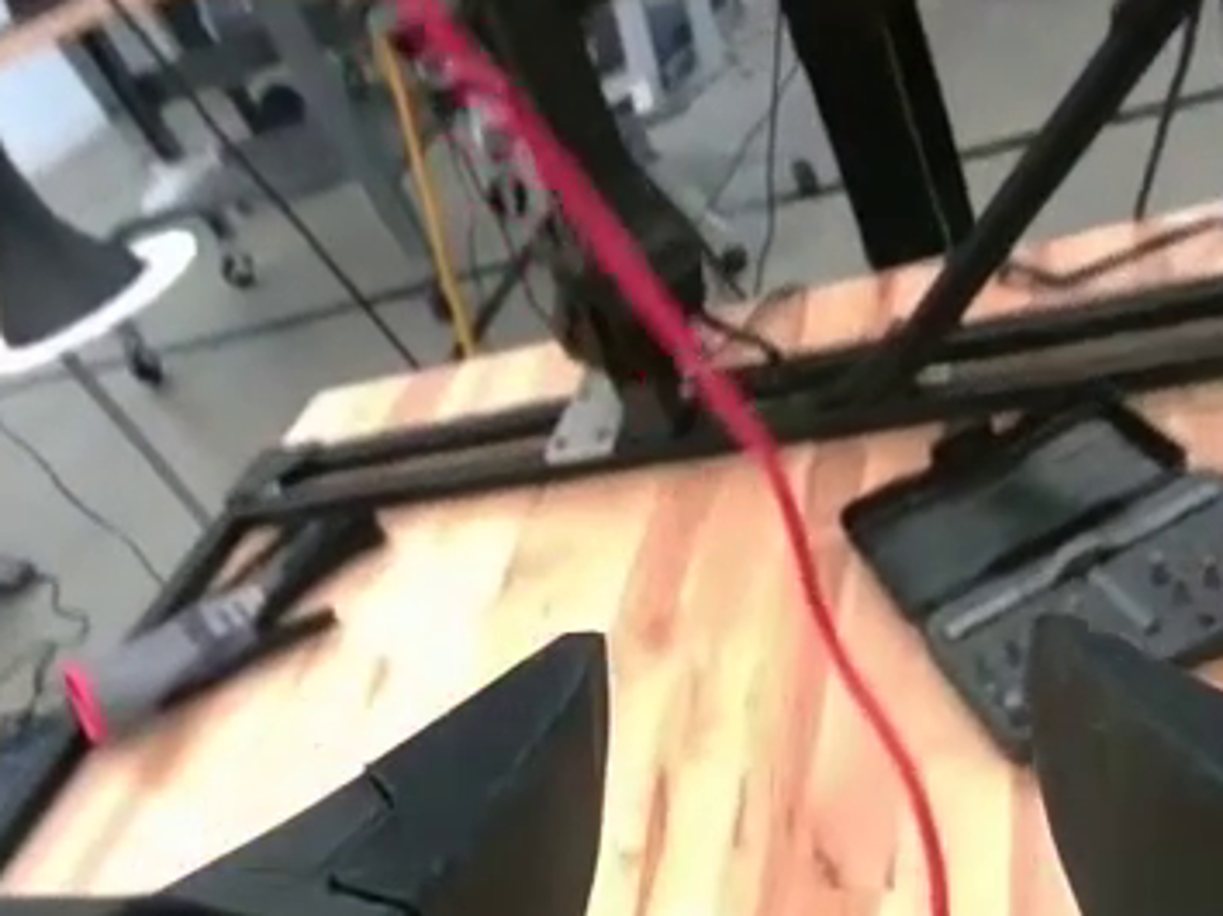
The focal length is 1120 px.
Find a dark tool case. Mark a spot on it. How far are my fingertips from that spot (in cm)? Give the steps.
Where the fingertips would meet: at (814, 687), depth ≈ 11.0 cm
Dark tool case: at (1058, 520), depth ≈ 54.7 cm
Ahead = object depth - fingertip depth = 54.7 - 11.0 = 43.7 cm
Right of the fingertips ≈ 16.0 cm
Down from the fingertips ≈ -0.5 cm
Distance = √(ahead² + right² + down²) = √(43.7² + 16.0² + (-0.5)²) = 46.5 cm
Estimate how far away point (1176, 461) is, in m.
0.54
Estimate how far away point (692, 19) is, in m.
2.62
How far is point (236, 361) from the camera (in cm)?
343.0
